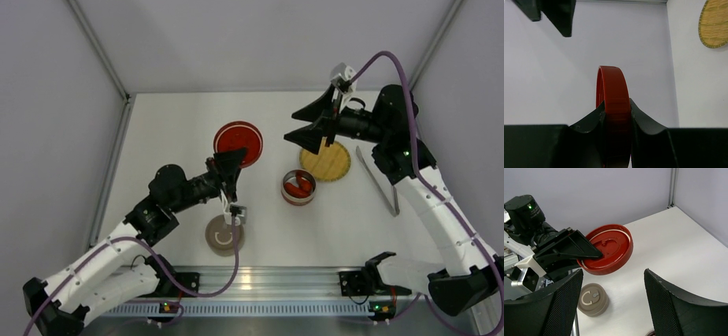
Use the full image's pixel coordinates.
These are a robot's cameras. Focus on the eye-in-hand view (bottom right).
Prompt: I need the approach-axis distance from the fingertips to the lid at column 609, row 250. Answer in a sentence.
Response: To be level with the lid at column 609, row 250, the gripper must still advance 9.5 centimetres.

